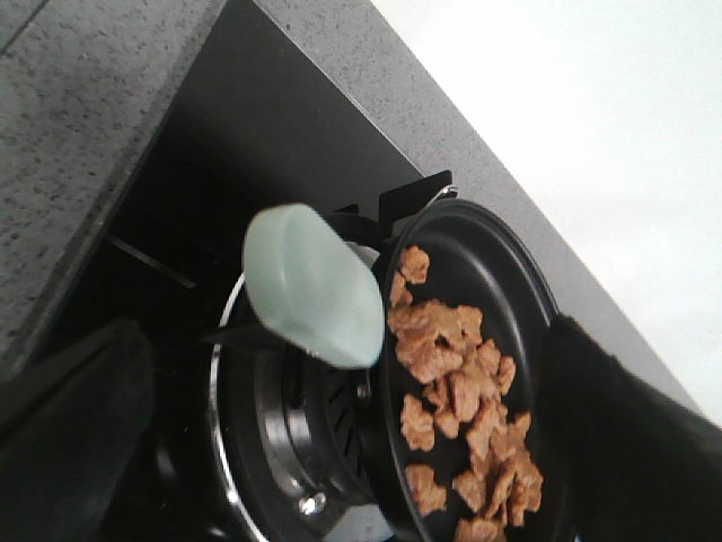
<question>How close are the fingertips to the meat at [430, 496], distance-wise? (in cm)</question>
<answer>12.4 cm</answer>
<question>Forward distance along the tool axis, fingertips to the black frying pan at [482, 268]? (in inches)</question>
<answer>7.0 in</answer>
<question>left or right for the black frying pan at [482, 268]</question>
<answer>right</answer>
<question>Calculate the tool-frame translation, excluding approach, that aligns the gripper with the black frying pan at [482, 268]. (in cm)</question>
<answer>6.7 cm to the right, 4.2 cm down</answer>
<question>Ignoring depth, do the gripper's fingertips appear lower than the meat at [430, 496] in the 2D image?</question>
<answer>no</answer>
